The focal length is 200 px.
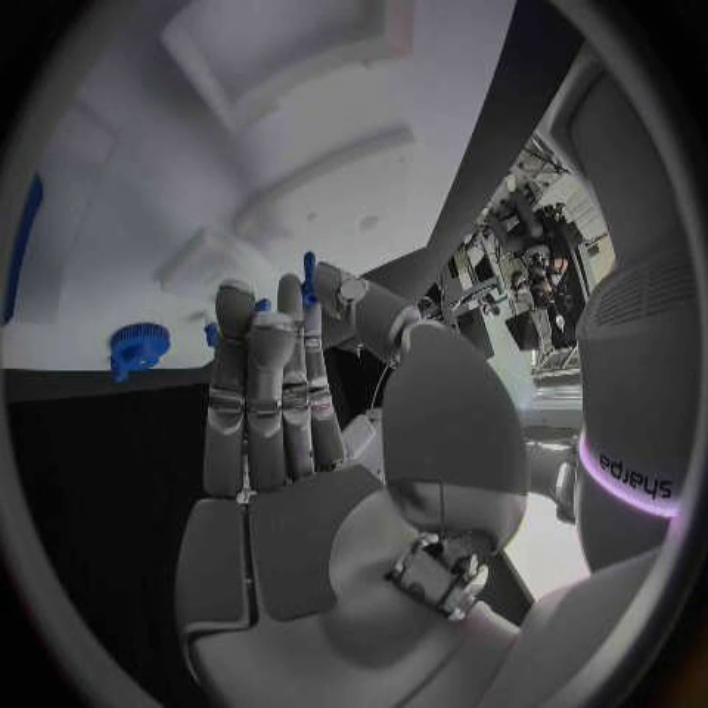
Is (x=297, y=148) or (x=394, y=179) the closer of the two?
(x=297, y=148)

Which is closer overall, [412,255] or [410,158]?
[410,158]

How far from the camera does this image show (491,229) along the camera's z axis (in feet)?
5.29

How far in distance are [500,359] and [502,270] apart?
49.16 inches

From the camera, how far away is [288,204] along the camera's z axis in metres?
0.10

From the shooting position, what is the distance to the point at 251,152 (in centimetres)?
6.5

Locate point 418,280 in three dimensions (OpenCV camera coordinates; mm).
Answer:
(140, -114, 371)

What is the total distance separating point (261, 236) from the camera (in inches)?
4.42

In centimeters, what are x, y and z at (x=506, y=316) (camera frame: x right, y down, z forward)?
(256.0, -45.9, 256.2)

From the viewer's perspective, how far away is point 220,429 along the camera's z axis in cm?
7.2

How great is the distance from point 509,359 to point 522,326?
28.26 inches

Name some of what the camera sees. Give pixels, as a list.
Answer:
- blue gear [140, 350]

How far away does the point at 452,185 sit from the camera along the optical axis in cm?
13.6

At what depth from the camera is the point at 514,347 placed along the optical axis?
2.59m

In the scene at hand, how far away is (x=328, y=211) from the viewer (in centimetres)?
11.7

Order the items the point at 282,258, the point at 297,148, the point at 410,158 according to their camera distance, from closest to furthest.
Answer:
1. the point at 297,148
2. the point at 410,158
3. the point at 282,258

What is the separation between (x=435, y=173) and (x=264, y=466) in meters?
0.18

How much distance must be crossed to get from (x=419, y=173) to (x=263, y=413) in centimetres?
15.5
